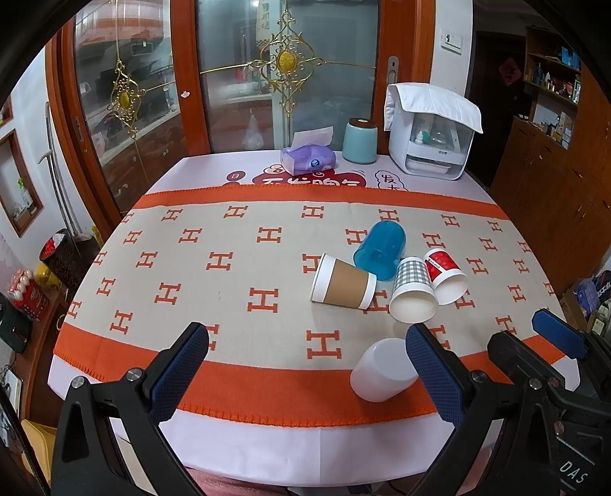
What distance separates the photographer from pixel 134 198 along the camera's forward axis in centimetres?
114.9

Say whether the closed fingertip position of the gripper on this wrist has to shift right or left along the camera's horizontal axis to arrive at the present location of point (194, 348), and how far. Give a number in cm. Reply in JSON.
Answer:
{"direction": "left", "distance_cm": 4.9}

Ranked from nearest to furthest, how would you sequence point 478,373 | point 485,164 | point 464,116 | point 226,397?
point 478,373 → point 226,397 → point 464,116 → point 485,164

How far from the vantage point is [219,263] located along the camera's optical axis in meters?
0.398

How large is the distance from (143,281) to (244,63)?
70.7cm

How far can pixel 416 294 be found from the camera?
30.5 centimetres

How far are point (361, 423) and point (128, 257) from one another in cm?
52.3

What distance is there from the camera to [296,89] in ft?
2.065

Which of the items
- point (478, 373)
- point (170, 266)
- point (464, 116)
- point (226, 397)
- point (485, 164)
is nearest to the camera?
point (478, 373)

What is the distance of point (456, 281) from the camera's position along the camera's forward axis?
0.323 m

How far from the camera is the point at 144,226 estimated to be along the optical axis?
18.70 inches

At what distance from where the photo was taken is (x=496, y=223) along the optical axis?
19.77 inches

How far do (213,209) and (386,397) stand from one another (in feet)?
1.643

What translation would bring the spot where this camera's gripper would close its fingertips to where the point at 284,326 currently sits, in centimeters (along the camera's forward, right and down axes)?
(18.9, -2.7, 5.9)

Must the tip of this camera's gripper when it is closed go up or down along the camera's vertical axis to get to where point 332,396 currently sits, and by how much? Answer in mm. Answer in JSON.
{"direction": "down", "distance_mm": 134}

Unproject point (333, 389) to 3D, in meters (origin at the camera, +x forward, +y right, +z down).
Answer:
(0.258, 0.037, 0.162)

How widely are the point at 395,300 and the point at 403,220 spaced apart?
250 millimetres

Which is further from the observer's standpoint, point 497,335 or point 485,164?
point 485,164

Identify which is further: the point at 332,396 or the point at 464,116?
the point at 464,116

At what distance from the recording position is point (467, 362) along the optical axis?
26.5 centimetres

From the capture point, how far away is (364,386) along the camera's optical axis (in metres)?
0.223

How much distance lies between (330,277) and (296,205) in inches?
10.28

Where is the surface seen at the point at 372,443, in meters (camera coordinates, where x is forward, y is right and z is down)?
(0.207, 0.082, 0.219)

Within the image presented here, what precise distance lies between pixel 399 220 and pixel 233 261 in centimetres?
35.7

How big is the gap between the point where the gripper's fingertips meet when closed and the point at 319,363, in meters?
0.184

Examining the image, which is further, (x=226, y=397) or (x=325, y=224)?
(x=325, y=224)

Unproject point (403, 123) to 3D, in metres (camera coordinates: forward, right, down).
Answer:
(0.555, 0.286, -0.391)
